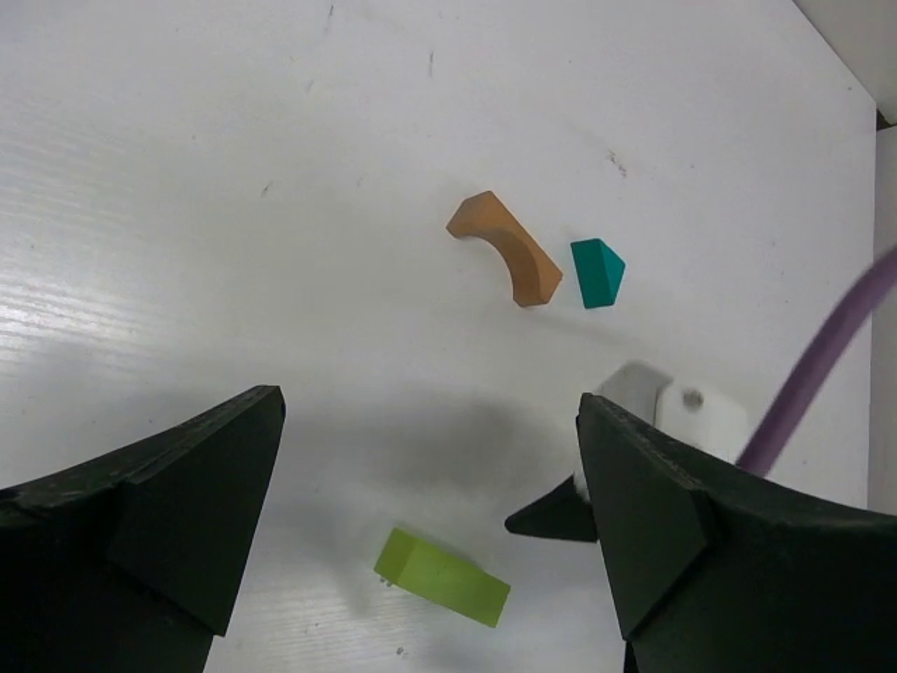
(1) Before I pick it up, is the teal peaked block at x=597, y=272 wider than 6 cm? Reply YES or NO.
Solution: NO
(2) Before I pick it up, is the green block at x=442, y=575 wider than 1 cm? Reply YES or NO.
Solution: YES
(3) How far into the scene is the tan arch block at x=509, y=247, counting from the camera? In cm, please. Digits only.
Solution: 34.0
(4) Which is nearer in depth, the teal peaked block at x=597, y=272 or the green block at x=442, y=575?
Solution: green block
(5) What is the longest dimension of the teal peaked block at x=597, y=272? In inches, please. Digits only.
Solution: 1.9
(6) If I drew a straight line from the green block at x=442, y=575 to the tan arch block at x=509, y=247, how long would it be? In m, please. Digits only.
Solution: 0.192
